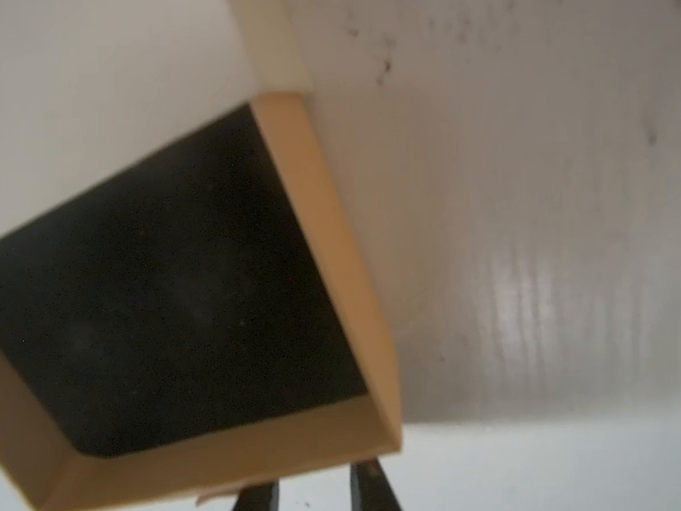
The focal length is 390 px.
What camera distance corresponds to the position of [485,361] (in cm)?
9.6

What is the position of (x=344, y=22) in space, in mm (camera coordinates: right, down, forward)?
(0, -41, 74)

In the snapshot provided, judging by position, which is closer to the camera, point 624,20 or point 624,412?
point 624,20

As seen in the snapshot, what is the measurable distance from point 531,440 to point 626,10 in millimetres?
89

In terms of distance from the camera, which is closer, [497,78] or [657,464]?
[497,78]

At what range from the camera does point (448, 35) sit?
74mm

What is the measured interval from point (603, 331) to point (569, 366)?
1.0cm

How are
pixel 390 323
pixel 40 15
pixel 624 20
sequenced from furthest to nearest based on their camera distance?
1. pixel 390 323
2. pixel 624 20
3. pixel 40 15

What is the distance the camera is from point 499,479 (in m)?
0.108

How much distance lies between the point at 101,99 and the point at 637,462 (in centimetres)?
13.6

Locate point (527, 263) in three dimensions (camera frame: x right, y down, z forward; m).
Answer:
(0.040, 0.002, 0.088)

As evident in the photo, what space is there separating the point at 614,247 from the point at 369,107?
5.7 cm

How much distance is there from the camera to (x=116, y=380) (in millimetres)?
87

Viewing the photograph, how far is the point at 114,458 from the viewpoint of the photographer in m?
0.092

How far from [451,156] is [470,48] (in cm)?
1.8

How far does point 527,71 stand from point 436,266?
1.53 inches

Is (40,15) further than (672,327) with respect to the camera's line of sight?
No

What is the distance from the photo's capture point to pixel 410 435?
0.105 m

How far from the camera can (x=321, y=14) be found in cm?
7.3

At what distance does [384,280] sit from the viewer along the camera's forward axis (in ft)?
0.298

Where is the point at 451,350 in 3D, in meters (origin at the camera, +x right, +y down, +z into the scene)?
(0.026, 0.021, 0.096)

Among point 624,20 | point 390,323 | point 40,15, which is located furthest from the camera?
point 390,323

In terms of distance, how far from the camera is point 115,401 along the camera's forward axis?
0.290 feet
